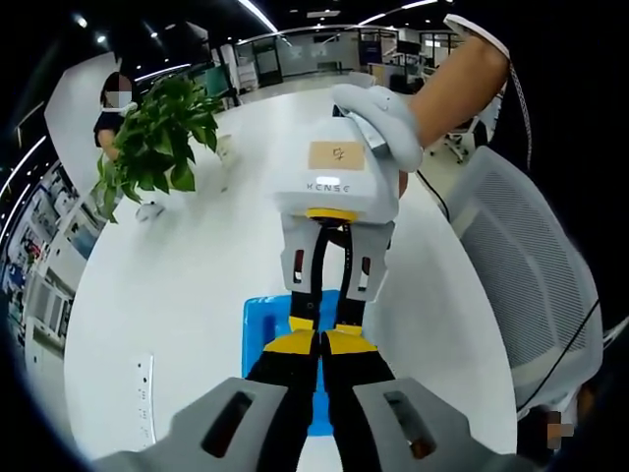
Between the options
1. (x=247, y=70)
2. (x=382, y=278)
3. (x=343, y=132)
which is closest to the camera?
(x=343, y=132)

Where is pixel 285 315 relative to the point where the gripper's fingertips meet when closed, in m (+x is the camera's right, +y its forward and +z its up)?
(-0.048, 0.155, -0.049)

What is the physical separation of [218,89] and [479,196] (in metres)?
1.711

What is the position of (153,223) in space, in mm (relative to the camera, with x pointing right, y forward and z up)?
(-480, 467, 40)

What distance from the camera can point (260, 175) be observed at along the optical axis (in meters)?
0.518

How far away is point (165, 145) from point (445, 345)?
554 mm

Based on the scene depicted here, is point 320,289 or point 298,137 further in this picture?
point 320,289

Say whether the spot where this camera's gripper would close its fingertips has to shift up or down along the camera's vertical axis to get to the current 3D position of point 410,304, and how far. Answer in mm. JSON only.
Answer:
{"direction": "down", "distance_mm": 36}

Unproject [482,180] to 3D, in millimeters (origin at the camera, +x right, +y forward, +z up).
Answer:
(302, 283, 105)

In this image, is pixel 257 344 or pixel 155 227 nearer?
pixel 257 344

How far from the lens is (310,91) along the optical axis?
1226 mm

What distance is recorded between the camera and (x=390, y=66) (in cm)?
339.9

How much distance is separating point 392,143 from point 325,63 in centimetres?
652.6

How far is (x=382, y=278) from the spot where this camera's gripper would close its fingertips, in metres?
0.065

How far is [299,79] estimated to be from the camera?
484.4 centimetres

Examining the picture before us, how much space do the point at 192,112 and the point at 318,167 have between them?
0.440 meters

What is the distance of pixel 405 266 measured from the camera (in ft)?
0.984

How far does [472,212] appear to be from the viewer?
324 mm

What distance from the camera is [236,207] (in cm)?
44.4

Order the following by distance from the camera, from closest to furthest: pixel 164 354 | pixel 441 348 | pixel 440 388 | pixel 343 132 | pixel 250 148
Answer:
1. pixel 343 132
2. pixel 440 388
3. pixel 441 348
4. pixel 164 354
5. pixel 250 148

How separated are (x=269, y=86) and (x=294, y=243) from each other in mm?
6515

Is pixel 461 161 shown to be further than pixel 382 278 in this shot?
Yes

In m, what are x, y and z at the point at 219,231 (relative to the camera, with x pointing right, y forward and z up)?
(-0.207, 0.403, 0.012)

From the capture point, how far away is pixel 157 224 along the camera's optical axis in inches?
18.16

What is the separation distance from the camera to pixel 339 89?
0.091 metres

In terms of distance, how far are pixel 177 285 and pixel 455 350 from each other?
1.563 ft

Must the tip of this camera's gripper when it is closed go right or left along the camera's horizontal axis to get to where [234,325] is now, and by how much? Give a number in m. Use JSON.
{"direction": "left", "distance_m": 0.128}
